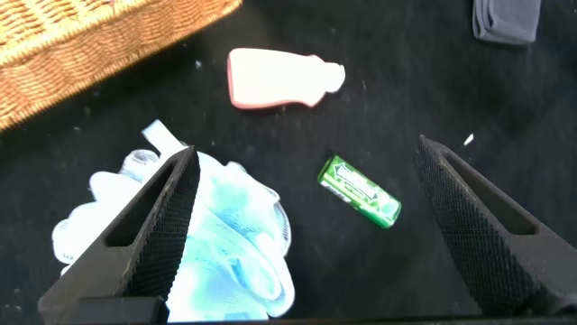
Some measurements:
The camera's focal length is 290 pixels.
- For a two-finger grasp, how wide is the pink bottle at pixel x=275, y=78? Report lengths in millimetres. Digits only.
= 47
